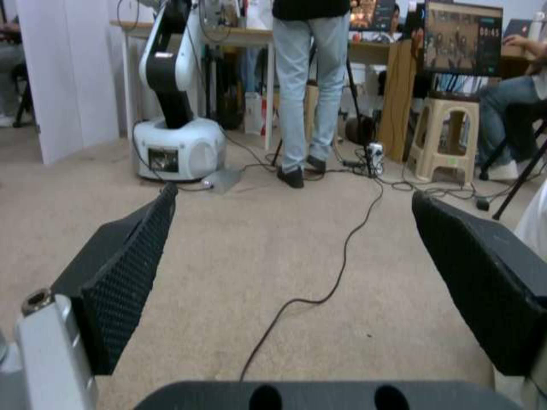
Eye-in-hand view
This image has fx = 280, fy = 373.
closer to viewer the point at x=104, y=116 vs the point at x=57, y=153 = The point at x=57, y=153.
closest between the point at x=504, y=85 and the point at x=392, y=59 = The point at x=504, y=85.
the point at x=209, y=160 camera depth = 1.50 m.
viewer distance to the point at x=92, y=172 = 1.53 m.
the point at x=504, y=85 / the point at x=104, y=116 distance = 2.73 m.
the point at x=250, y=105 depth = 2.52 m.
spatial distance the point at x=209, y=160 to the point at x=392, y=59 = 1.59 m.
